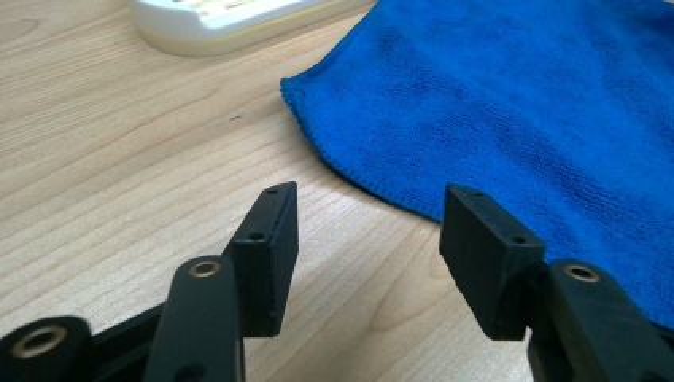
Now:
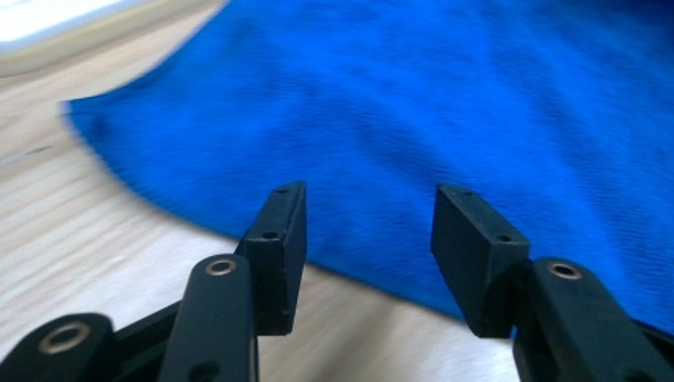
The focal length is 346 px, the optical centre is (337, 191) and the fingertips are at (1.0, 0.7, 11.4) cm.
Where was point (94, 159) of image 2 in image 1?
[283, 129]
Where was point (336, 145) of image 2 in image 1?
[480, 143]
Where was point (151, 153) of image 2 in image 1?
[332, 130]
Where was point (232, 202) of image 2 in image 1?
[397, 179]
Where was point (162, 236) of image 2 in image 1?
[341, 198]
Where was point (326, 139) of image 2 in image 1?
[472, 136]
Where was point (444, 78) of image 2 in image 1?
[567, 94]
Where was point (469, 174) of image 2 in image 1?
[600, 180]
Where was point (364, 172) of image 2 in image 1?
[505, 168]
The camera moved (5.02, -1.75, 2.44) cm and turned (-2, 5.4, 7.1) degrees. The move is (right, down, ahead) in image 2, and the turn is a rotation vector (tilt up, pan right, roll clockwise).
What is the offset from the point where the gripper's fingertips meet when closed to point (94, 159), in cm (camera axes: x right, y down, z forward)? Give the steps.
Same point in image 1: (283, 129)
Lens distortion: small
With the camera's turn undone = (283, 129) rotated by (2, -5.4, -7.1) degrees = (240, 124)
Shift in x = 240 − 94 = 146 px
Pixels from centre = 240 − 337 = -97 px
Depth = (focal length × move right − pixels from centre × move ahead) ÷ shift = (346 × 5.02 − (-97) × 2.44) ÷ 146 = (1736.92 − (-236.68)) ÷ 146 = 1973.6 ÷ 146 = 13.5 cm
Right of the camera = (x − centre x) × depth ÷ focal length = (94 − 337) × 13.5 ÷ 346 = -9.5 cm
Down from the camera = (y − centre y) × depth ÷ focal length = (159 − 191) × 13.5 ÷ 346 = -1.2 cm
From the fingertips = (right, down, depth) − fingertips = (-9.5, -1.2, 13.5) − (1.0, 0.7, 11.4) = (-10.5, -1.9, 2.1) cm
Between the fingers? no
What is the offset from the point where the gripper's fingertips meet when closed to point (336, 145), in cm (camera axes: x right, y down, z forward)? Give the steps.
Same point in image 1: (480, 143)
Lens distortion: small
With the camera's turn undone = (480, 143) rotated by (2, -5.4, -7.1) degrees = (436, 118)
Shift in x = 436 − 336 = 100 px
Pixels from centre = 436 − 337 = 99 px
Depth = (focal length × move right − pixels from centre × move ahead) ÷ shift = (346 × 5.02 − 99 × 2.44) ÷ 100 = (1736.92 − 241.56) ÷ 100 = 1495.36 ÷ 100 = 15.0 cm
Right of the camera = (x − centre x) × depth ÷ focal length = (336 − 337) × 15.0 ÷ 346 = 0.0 cm
Down from the camera = (y − centre y) × depth ÷ focal length = (145 − 191) × 15.0 ÷ 346 = -2.0 cm
From the fingertips = (right, down, depth) − fingertips = (0.0, -2.0, 15.0) − (1.0, 0.7, 11.4) = (-1.0, -2.7, 3.6) cm
Between the fingers? no
